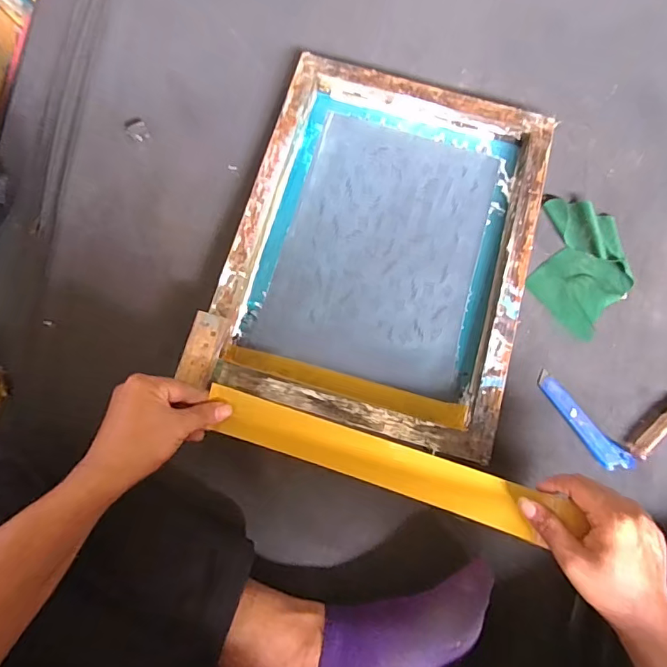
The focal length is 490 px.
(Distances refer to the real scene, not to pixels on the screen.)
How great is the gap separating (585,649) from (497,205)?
0.518 metres

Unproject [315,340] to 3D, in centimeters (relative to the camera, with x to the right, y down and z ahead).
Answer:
(-2.2, 0.6, 62.1)

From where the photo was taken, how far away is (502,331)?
57.6 centimetres

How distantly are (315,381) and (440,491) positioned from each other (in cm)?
19.4

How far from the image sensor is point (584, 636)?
541mm

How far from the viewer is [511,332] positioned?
22.65 inches

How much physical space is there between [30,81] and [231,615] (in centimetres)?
75.8

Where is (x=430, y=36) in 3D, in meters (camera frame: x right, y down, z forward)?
(0.147, -0.450, 0.694)

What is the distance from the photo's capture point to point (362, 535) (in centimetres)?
57.5

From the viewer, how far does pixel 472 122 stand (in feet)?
2.059

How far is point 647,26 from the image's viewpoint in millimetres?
661

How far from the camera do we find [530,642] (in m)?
0.556

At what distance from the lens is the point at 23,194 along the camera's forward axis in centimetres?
68.7

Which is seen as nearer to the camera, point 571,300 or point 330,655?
point 330,655

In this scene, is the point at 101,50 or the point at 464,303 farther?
the point at 101,50

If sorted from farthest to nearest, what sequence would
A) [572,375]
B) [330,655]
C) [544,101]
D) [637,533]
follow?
[544,101]
[572,375]
[330,655]
[637,533]

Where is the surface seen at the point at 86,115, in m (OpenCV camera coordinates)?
(-0.336, -0.298, 0.649)

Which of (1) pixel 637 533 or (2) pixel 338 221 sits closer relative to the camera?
(1) pixel 637 533

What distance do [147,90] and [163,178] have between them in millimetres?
134

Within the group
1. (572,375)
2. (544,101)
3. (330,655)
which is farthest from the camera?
(544,101)

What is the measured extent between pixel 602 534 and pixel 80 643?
0.442m

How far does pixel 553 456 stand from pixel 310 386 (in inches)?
12.04

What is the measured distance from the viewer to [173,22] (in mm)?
682
